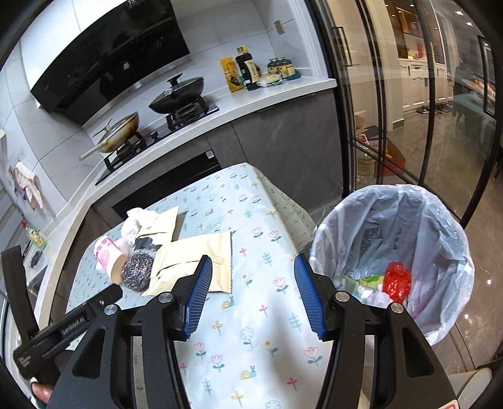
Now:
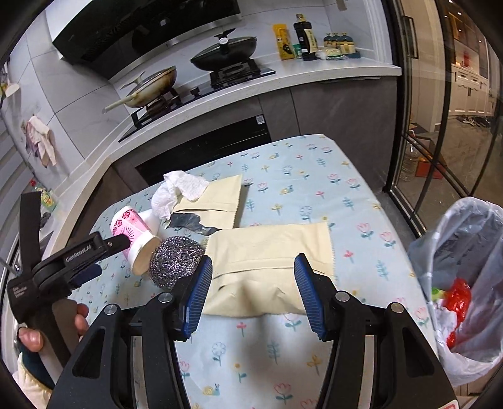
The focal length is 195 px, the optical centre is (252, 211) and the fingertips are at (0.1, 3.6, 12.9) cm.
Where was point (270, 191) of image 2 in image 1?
[198, 215]
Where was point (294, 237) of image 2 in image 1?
[202, 243]
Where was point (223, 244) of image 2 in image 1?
[163, 254]
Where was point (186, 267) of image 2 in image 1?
[141, 270]
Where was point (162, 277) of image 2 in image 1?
[127, 279]
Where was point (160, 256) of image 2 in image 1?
[127, 266]
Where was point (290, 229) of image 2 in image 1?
[201, 238]
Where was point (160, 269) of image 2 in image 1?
[127, 274]
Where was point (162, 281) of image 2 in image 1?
[127, 281]
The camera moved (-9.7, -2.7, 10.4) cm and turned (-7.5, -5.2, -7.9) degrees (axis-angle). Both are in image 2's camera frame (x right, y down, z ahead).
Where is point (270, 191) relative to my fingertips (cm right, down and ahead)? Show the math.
Same point in image 1: (198, 215)
Lens distortion: small
With the camera's turn undone = (198, 215) rotated by (7.5, 5.2, 7.9) degrees = (218, 183)
Disparity in x = 218 − 270 = -52 px
Pixels from centre = 218 − 252 = -34 px
Depth = (focal length × move right − pixels from centre × move ahead) ÷ disparity = (195 × (-9.7) − (-34) × 10.4) ÷ (-52) = (-1891.5 − (-353.6)) ÷ (-52) = -1537.9 ÷ (-52) = 29.6 cm
Right of the camera = (x − centre x) × depth ÷ focal length = (270 − 252) × 29.6 ÷ 195 = 2.7 cm
Down from the camera = (y − centre y) × depth ÷ focal length = (191 − 211) × 29.6 ÷ 195 = -3.0 cm
From the fingertips = (right, down, depth) − fingertips = (2.7, -3.0, 29.6) − (0.1, 3.6, 12.9) = (2.6, -6.6, 16.7) cm
Between the fingers? no
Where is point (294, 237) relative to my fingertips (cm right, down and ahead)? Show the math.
Same point in image 1: (202, 243)
Lens distortion: small
With the camera's turn undone = (202, 243) rotated by (7.5, 5.2, 7.9) degrees = (219, 211)
Disparity in x = 219 − 294 = -75 px
Pixels from centre = 219 − 252 = -33 px
Depth = (focal length × move right − pixels from centre × move ahead) ÷ disparity = (195 × (-9.7) − (-33) × 10.4) ÷ (-75) = (-1891.5 − (-343.2)) ÷ (-75) = -1548.3 ÷ (-75) = 20.6 cm
Right of the camera = (x − centre x) × depth ÷ focal length = (294 − 252) × 20.6 ÷ 195 = 4.4 cm
Down from the camera = (y − centre y) × depth ÷ focal length = (237 − 211) × 20.6 ÷ 195 = 2.7 cm
From the fingertips = (right, down, depth) − fingertips = (4.4, 2.7, 20.6) − (0.1, 3.6, 12.9) = (4.3, -0.9, 7.7) cm
Between the fingers? no
